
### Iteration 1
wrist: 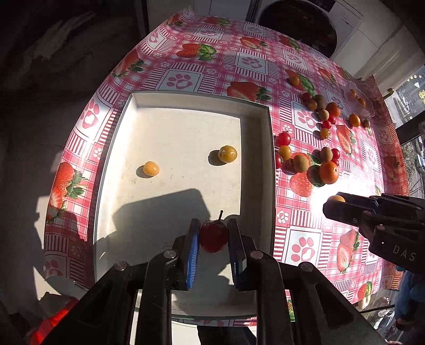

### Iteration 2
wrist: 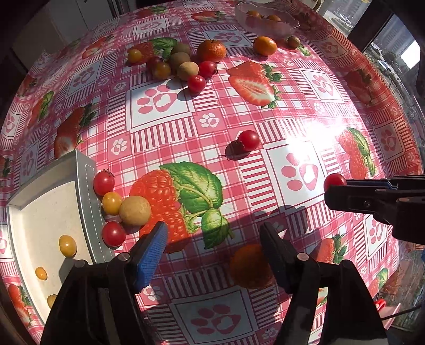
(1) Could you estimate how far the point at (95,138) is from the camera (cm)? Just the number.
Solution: 14.9
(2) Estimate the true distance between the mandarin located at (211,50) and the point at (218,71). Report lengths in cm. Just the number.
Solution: 3.1
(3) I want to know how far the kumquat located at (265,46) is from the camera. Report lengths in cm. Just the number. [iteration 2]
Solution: 16.7
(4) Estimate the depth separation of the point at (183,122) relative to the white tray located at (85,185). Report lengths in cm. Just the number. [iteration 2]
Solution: 4.5
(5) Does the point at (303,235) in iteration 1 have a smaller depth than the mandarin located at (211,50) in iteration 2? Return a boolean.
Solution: False
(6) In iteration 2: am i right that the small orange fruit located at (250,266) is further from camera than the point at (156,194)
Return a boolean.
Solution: False
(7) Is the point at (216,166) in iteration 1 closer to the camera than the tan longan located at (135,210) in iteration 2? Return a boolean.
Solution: False
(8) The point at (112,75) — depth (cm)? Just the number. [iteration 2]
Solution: 16.9
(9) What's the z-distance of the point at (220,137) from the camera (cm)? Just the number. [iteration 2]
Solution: 15.6
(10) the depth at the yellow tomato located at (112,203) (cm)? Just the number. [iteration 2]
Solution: 11.9
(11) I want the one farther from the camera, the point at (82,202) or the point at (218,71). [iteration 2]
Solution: point at (218,71)
